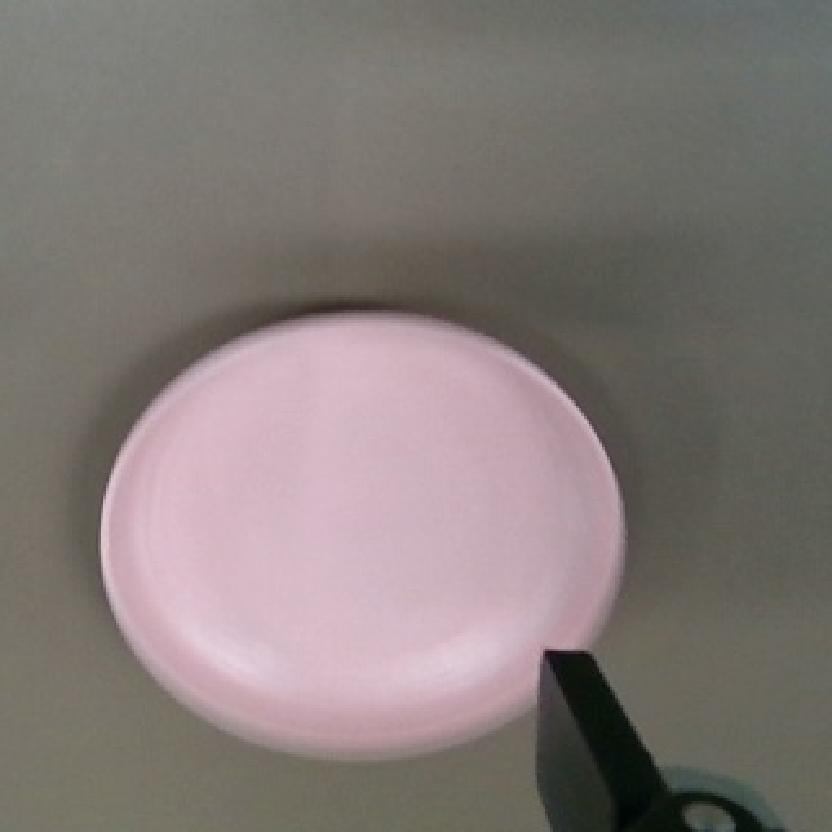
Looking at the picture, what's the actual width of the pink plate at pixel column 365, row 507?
7.9 in.
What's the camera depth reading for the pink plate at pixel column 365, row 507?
15.7 in.
